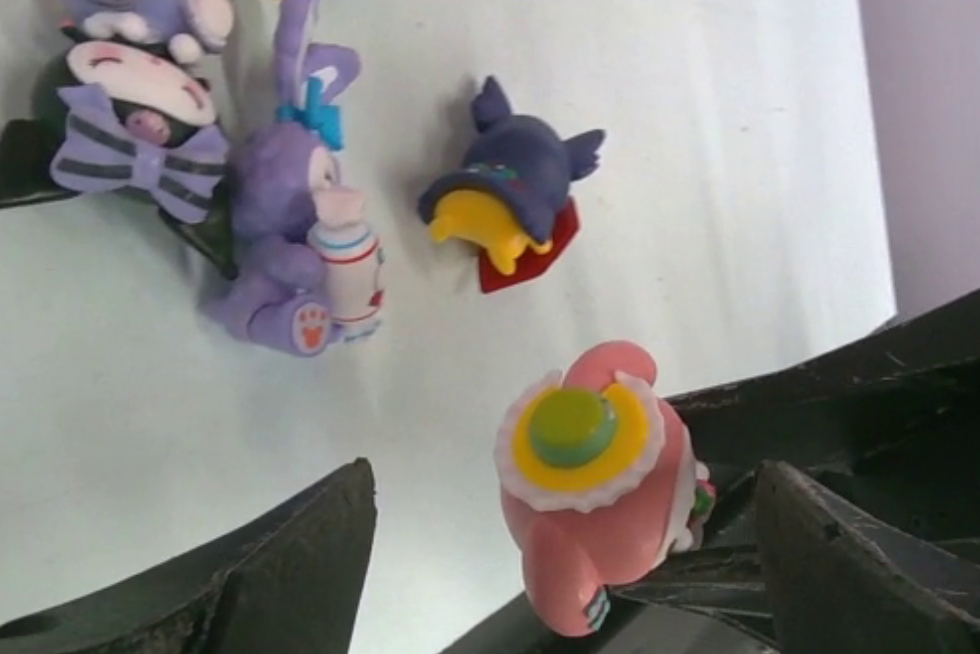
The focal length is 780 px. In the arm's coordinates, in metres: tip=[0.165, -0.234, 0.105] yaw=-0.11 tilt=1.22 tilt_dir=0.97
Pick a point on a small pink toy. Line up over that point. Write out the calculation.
Small pink toy: pixel (609, 493)
Where the gripper would land: (559, 482)
Error right in the image ≈ -0.002 m
Error up in the image ≈ -0.002 m
Image right, in the arm's axes = (cos(yaw), sin(yaw)) = (cos(-0.11), sin(-0.11)) = (0.994, -0.110)
Image up, in the arm's axes = (-sin(yaw), cos(yaw)) = (0.110, 0.994)
Move = error right * image right + error up * image up = -0.002 * (0.994, -0.110) + (-0.002) * (0.110, 0.994) = (-0.002, -0.002) m
New position = tip + move = (0.165, -0.234) + (-0.002, -0.002) = (0.163, -0.236) m
Length of the move = sqrt((-0.002)^2 + (-0.002)^2) = 0.003 m
Lined up to begin with (within 0.02 m)? 0.003 < 0.02, so yes
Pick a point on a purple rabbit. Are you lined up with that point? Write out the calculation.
Purple rabbit: pixel (291, 303)
Where the gripper would land: (559, 482)
Error right in the image ≈ -0.014 m
Error up in the image ≈ 0.042 m
Image right, in the arm's axes = (cos(yaw), sin(yaw)) = (cos(-0.11), sin(-0.11)) = (0.994, -0.110)
Image up, in the arm's axes = (-sin(yaw), cos(yaw)) = (0.110, 0.994)
Move = error right * image right + error up * image up = -0.014 * (0.994, -0.110) + 0.042 * (0.110, 0.994) = (-0.009, 0.043) m
New position = tip + move = (0.165, -0.234) + (-0.009, 0.043) = (0.156, -0.191) m
Length of the move = sqrt((-0.009)^2 + 0.043^2) = 0.044 m
Lined up (within 0.02 m)? 0.044 >= 0.02, so no
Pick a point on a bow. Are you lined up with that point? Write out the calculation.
Bow: pixel (100, 156)
Where the gripper would land: (559, 482)
Error right in the image ≈ -0.059 m
Error up in the image ≈ 0.063 m
Image right, in the arm's axes = (cos(yaw), sin(yaw)) = (cos(-0.11), sin(-0.11)) = (0.994, -0.110)
Image up, in the arm's axes = (-sin(yaw), cos(yaw)) = (0.110, 0.994)
Move = error right * image right + error up * image up = -0.059 * (0.994, -0.110) + 0.063 * (0.110, 0.994) = (-0.052, 0.069) m
New position = tip + move = (0.165, -0.234) + (-0.052, 0.069) = (0.113, -0.165) m
Length of the move = sqrt((-0.052)^2 + 0.069^2) = 0.086 m
Lined up (within 0.02 m)? 0.086 >= 0.02, so no
